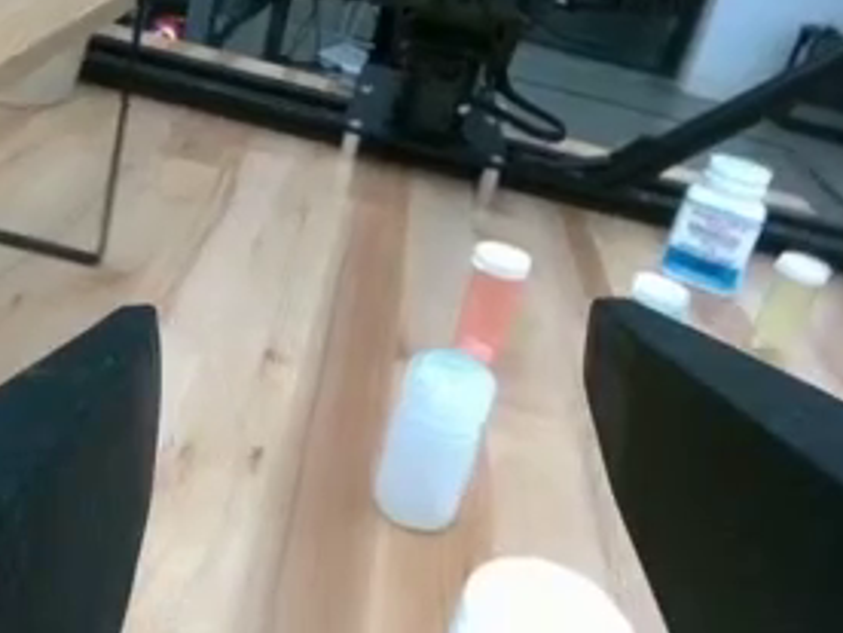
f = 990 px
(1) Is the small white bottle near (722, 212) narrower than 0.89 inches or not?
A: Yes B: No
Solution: B: No
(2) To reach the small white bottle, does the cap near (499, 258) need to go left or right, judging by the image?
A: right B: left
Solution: A: right
